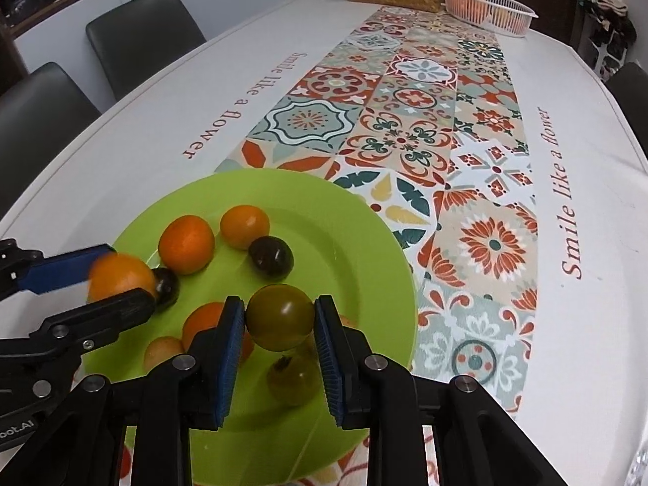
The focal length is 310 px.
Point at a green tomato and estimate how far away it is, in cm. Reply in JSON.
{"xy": [292, 378], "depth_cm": 13.6}
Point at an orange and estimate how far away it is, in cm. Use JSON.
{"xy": [187, 243], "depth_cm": 19.0}
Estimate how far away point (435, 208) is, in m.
0.22
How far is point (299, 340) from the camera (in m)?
0.12
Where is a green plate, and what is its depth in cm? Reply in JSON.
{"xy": [347, 255], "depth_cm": 19.2}
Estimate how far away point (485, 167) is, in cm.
23.7
